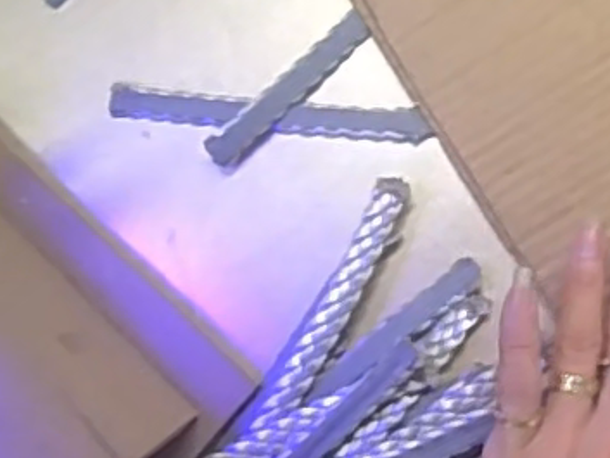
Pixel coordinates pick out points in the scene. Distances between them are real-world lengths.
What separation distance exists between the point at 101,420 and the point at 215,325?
0.228ft

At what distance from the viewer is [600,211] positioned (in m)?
0.37

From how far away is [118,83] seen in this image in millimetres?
413

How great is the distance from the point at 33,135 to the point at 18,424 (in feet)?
0.47

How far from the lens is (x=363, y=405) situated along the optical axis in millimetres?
369

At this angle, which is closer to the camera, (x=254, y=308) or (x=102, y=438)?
(x=102, y=438)

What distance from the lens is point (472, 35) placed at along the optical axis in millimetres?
382

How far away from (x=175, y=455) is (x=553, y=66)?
0.21 m

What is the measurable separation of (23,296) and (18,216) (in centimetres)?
4.2

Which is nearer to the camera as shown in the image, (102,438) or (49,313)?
(102,438)

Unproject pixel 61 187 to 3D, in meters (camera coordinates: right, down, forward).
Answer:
(-0.102, -0.017, 0.416)

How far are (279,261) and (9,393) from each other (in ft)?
0.39

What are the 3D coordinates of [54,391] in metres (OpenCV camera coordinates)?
(-0.086, 0.056, 0.343)

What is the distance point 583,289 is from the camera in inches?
13.32

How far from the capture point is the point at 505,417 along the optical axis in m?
0.33

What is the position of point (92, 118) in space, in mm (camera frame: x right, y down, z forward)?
(-89, -47, 417)

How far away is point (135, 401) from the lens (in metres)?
0.36

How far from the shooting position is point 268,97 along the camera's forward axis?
400 millimetres

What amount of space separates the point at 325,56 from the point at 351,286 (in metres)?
0.10

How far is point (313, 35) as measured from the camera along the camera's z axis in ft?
1.32
